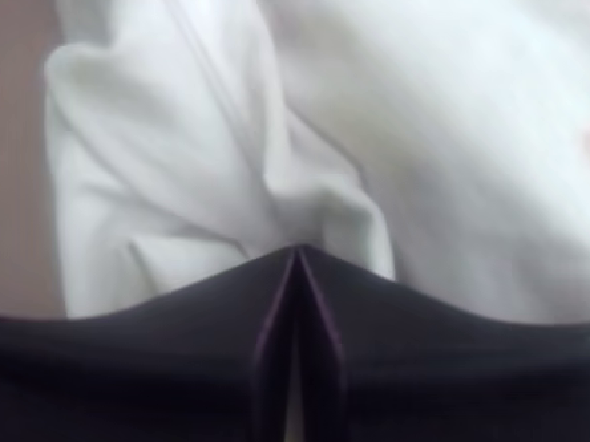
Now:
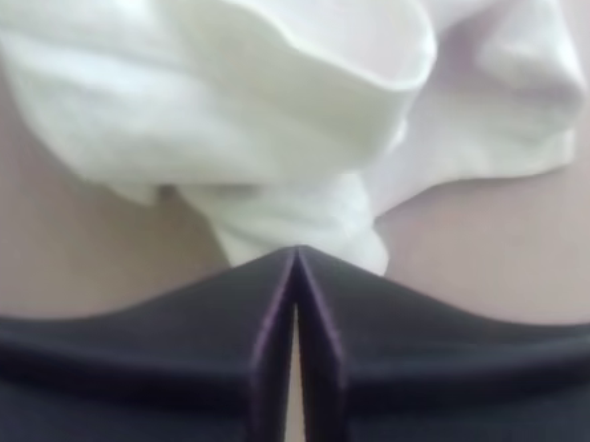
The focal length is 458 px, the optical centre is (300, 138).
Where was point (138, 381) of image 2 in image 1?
on the gripper
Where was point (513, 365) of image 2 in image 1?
on the gripper
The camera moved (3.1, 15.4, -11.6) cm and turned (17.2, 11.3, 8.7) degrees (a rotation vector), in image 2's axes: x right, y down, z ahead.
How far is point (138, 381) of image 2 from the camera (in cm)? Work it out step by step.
Same point in image 1: it moves with the camera, so can't triangulate
Depth ≈ 3.7 cm
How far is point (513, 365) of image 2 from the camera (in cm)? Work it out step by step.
Same point in image 1: it moves with the camera, so can't triangulate
Depth ≈ 3.7 cm
